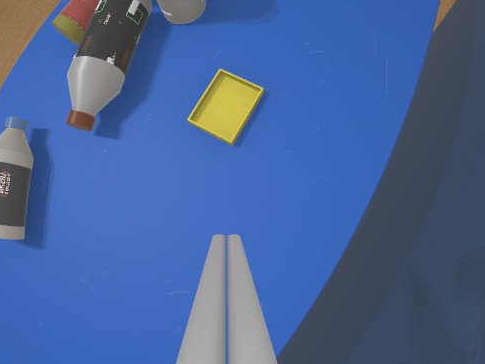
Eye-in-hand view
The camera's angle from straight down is 9 deg.
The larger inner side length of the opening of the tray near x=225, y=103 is 60 mm.
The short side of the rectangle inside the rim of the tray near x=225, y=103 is 47 mm.
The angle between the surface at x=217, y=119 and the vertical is 90 deg.
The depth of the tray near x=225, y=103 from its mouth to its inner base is 9 mm.
